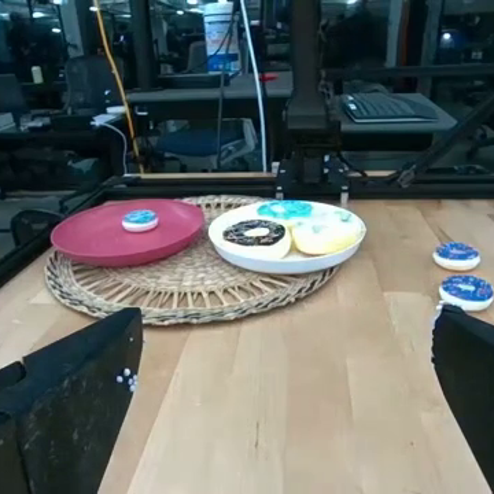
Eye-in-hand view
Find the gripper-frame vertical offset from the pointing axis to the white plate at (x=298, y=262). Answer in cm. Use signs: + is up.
-12.0

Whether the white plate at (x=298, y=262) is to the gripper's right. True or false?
true

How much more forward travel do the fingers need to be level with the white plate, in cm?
35.2

